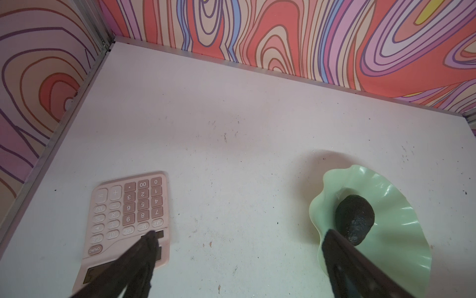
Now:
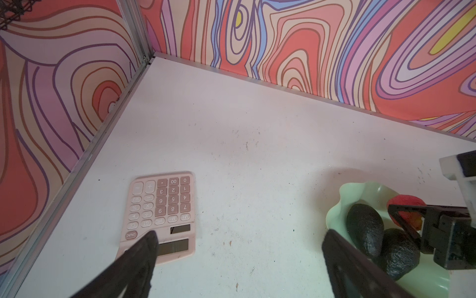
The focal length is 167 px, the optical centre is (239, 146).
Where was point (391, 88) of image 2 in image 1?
[376, 64]
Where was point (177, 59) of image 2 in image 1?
[143, 43]
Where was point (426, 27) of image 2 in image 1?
out of view
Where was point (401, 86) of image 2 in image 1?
[386, 61]
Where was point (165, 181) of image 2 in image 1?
[133, 185]
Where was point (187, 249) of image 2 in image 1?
[159, 258]
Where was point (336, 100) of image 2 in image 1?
[320, 80]
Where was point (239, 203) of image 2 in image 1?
[219, 200]
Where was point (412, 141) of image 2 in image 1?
[396, 119]
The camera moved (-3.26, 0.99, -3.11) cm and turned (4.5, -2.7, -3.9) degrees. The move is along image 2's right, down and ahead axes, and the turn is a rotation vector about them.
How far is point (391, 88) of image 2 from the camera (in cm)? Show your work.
Same point in image 1: (376, 64)
Lens distortion: small, but non-square pixels can throw off triangulation
Estimated depth ≈ 50.0 cm
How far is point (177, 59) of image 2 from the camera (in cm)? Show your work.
Same point in image 1: (143, 43)
Lens distortion: small, but non-square pixels can throw off triangulation
Estimated depth ≈ 51.9 cm
